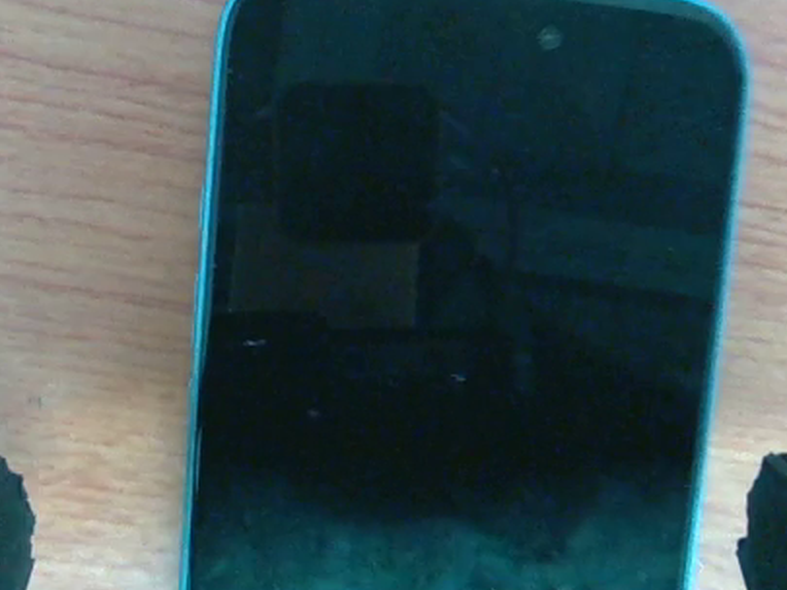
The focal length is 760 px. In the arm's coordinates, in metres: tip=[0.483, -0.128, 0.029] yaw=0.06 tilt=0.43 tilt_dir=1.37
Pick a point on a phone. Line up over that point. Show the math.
Phone: pixel (473, 169)
Going straight down, the gripper lands at: (375, 471)
Gap right in the image ≈ 0.014 m
Gap up in the image ≈ 0.042 m
Image right, in the arm's axes = (cos(yaw), sin(yaw)) = (cos(0.06), sin(0.06)) = (0.998, 0.060)
Image up, in the arm's axes = (-sin(yaw), cos(yaw)) = (-0.060, 0.998)
Move = gap right * image right + gap up * image up = 0.014 * (0.998, 0.060) + 0.042 * (-0.060, 0.998) = (0.011, 0.043) m
Target = tip + move = (0.483, -0.128) + (0.011, 0.043) = (0.494, -0.085) m
Distance to move = sqrt(0.011^2 + 0.043^2) = 0.044 m
Lined up already (within 0.02 m)? 0.044 >= 0.02, so no
